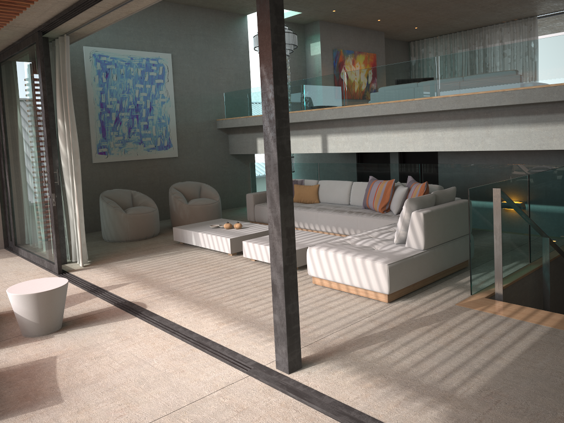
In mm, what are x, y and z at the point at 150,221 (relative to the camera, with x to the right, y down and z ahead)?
(-2114, 161, 7892)

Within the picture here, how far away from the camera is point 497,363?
3.23 metres

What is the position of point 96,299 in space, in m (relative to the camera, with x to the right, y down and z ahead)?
(-1.88, 0.89, 5.04)

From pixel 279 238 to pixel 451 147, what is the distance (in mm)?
4540

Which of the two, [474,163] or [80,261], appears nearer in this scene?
[80,261]

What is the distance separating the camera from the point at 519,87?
593 cm

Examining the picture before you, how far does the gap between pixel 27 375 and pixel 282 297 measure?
1.86m

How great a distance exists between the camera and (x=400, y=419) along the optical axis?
268cm

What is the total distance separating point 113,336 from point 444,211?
129 inches

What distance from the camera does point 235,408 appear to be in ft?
9.55

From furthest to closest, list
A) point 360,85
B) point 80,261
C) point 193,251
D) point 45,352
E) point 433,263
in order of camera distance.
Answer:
point 360,85, point 193,251, point 80,261, point 433,263, point 45,352

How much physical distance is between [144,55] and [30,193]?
380cm

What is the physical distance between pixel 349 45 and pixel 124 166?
6.66 meters

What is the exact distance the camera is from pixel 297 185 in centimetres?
829

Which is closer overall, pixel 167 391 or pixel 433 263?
pixel 167 391

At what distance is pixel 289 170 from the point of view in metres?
3.10

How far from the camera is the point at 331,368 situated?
328 centimetres

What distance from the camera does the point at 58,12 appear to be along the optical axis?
4976 millimetres

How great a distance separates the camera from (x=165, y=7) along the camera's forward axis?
9297mm

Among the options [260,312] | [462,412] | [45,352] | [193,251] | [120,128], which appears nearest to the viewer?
[462,412]

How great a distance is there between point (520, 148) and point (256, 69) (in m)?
6.65

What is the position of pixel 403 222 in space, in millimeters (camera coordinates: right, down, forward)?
(1204, 104, 4839)

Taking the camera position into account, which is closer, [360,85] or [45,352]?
[45,352]
